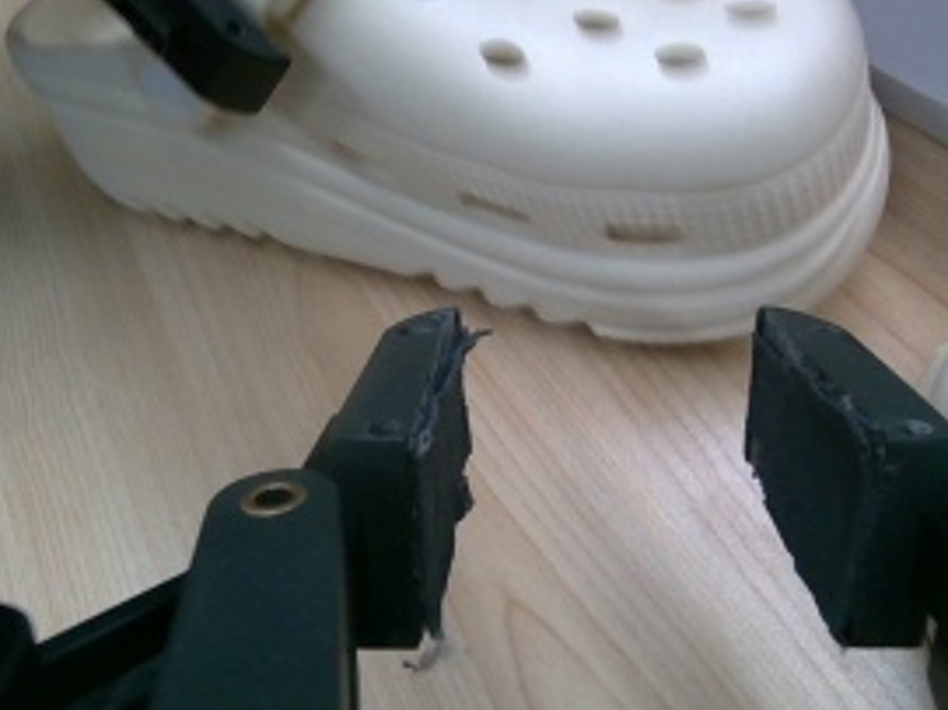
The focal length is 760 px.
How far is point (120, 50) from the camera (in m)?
0.203
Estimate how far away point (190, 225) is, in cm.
25.7
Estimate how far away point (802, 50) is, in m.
0.155
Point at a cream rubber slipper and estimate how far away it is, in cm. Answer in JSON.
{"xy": [568, 127], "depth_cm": 15.5}
